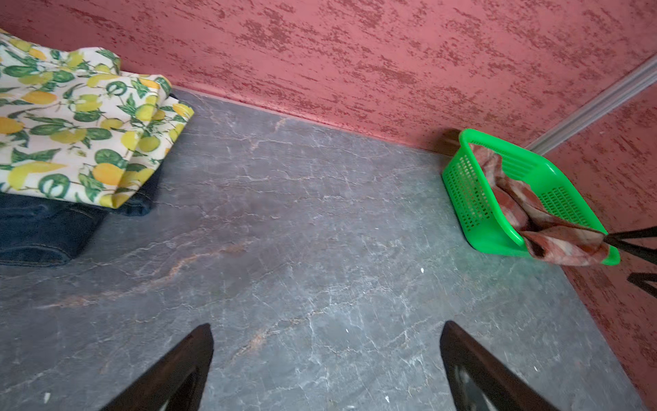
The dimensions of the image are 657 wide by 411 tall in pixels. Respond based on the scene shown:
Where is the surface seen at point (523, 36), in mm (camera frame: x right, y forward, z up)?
(342, 400, 272)

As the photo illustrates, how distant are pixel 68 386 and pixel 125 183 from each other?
0.157 m

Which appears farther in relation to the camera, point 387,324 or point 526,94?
point 526,94

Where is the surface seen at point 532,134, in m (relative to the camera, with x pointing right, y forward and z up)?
(0.562, 0.627, 0.176)

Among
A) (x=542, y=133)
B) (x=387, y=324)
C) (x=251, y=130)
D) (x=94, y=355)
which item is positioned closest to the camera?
(x=94, y=355)

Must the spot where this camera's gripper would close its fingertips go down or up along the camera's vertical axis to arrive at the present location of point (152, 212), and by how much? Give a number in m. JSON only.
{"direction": "up", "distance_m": 0.042}

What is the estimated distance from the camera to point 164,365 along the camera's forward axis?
72 millimetres

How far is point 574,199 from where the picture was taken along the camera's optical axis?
55.9 centimetres

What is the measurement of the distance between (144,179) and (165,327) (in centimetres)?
13.8

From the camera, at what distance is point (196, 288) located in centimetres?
24.7

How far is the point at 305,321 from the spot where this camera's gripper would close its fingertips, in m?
0.197

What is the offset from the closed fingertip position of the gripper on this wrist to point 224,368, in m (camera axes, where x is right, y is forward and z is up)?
(-0.098, 0.129, -0.098)

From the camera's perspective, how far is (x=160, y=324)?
22.1 cm

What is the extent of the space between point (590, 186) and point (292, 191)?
736mm

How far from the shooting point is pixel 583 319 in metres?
0.491

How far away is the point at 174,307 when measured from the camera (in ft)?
0.760

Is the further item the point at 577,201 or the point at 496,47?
the point at 577,201

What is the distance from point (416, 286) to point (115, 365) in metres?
0.361

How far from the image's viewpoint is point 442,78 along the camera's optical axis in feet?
1.466

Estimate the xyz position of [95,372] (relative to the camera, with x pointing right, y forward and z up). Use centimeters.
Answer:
(-19.1, 19.0, -13.0)

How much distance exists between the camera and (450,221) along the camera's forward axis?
1.561 ft

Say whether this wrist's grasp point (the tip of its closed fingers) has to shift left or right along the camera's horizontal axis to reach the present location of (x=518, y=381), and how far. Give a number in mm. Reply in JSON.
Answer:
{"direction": "right", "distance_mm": 54}

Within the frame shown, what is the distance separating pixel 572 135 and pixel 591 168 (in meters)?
0.093

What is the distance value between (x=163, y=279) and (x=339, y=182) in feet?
0.914

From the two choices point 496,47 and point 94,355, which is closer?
point 94,355

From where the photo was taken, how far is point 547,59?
44.5 cm

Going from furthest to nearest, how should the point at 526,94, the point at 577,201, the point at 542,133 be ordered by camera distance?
the point at 542,133, the point at 577,201, the point at 526,94
